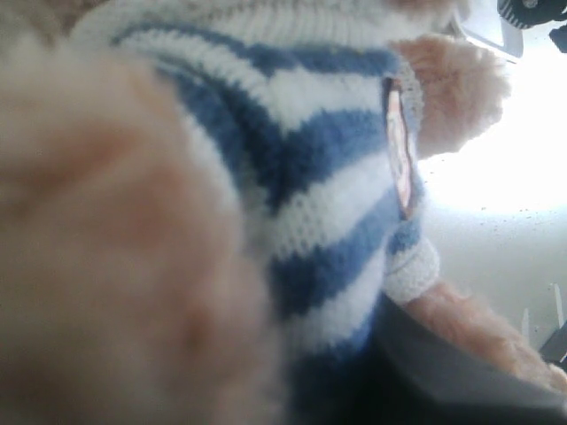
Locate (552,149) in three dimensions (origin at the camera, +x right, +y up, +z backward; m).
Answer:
(0.346, 0.056, -0.564)

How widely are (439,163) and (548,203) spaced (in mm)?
267

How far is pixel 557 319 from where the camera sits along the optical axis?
1.651 feet

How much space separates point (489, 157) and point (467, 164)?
5.1 centimetres

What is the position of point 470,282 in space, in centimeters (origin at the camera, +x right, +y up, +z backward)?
(15.7, -7.4, -36.5)

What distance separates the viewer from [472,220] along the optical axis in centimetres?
37.9

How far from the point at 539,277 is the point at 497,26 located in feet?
0.901

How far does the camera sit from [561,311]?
20.03 inches

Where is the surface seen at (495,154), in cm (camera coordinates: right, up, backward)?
(20.9, 3.7, -42.9)

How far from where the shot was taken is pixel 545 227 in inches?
20.11

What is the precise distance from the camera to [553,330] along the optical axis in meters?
0.490

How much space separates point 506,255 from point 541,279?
0.318 ft

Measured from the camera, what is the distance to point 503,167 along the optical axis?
441 mm

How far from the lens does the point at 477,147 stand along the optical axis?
0.400 m

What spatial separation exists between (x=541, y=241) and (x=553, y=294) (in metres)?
0.064

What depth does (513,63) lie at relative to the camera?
0.491 m

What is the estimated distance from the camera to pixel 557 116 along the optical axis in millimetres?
598
